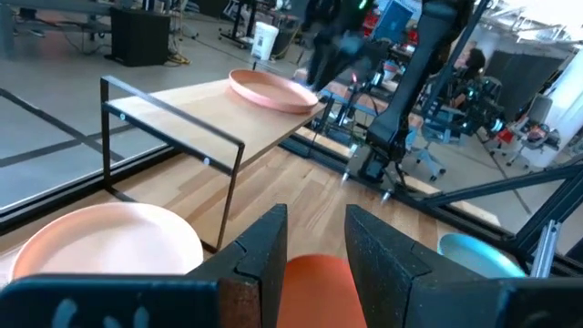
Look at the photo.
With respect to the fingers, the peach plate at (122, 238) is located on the left.
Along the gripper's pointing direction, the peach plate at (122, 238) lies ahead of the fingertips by 23.3 cm.
